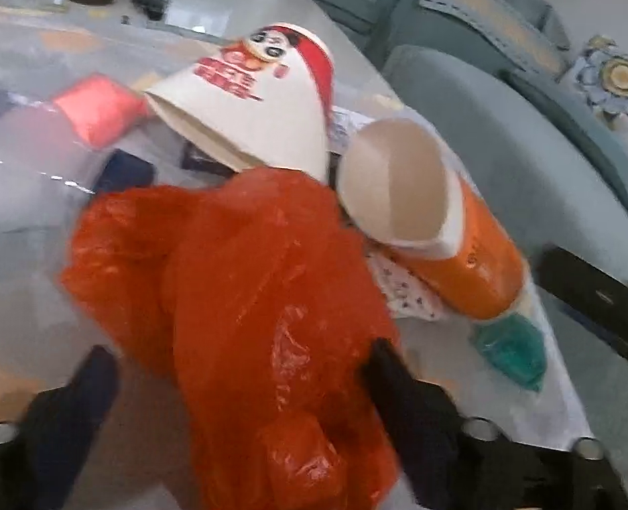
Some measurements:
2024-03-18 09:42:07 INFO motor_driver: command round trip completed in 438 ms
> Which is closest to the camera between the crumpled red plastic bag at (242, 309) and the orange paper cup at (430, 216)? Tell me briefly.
The crumpled red plastic bag.
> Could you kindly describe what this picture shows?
A gripper reaches towards a crumpled orange-red plastic bag on a cluttered table, with two paper cups and other small items around it and grey-blue upholstered-looking furniture behind.
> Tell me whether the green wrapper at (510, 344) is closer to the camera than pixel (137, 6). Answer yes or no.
Yes
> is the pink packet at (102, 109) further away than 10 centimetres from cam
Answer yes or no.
Yes
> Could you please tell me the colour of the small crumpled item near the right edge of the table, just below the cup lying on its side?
Teal green
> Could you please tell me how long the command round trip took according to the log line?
438 ms
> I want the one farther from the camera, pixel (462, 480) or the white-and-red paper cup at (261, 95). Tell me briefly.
Probably the white-and-red paper cup at (261, 95).
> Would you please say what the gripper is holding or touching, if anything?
The gripper's right finger appears to be touching a crumpled orange-red plastic bag.
